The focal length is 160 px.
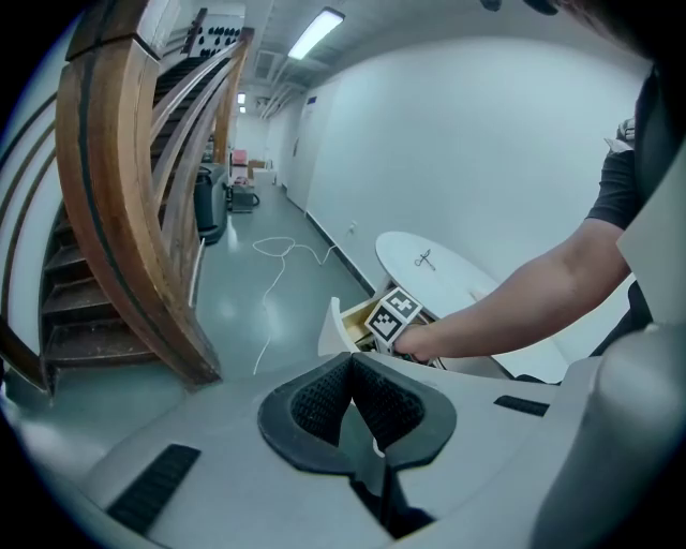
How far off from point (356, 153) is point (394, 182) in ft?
2.01

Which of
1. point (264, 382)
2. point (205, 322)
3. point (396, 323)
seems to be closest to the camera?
point (264, 382)

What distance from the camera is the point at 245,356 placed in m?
0.76

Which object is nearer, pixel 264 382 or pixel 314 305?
pixel 264 382

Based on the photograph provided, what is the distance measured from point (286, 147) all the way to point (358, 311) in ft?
14.50

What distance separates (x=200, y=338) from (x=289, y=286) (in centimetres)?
79.4

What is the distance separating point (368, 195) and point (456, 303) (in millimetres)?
1214

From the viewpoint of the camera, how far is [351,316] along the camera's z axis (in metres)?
0.46

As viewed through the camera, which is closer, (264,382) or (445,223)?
(264,382)

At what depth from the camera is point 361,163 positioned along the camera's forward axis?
131.4cm

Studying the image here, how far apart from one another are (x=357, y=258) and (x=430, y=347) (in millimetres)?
1341

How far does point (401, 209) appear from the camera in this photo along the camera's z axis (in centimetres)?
107.9

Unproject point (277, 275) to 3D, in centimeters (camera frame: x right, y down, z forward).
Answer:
(-60.1, 1.2, 131.9)

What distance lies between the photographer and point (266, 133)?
412.9cm

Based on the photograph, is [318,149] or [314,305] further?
[318,149]

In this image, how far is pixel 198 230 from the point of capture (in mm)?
1169

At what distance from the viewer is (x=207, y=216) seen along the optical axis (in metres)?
1.17

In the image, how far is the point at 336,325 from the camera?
314mm

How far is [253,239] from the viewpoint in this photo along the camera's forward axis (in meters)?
1.61

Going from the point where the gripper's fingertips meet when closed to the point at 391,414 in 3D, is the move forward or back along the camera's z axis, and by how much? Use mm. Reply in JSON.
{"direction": "back", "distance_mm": 44}

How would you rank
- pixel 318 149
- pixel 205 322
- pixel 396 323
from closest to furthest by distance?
pixel 396 323 < pixel 205 322 < pixel 318 149

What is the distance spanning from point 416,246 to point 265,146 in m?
6.57

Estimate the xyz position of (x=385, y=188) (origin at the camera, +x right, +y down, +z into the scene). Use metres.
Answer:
(0.293, -0.666, 1.160)

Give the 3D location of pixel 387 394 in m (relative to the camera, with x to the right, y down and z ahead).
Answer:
(0.021, 0.062, 0.071)

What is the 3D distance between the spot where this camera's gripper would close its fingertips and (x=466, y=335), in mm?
209

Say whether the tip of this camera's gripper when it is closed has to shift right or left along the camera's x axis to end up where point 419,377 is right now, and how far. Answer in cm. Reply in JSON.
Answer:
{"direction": "right", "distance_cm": 2.8}

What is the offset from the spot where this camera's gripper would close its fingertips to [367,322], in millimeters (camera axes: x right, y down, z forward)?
(30, 41, 196)
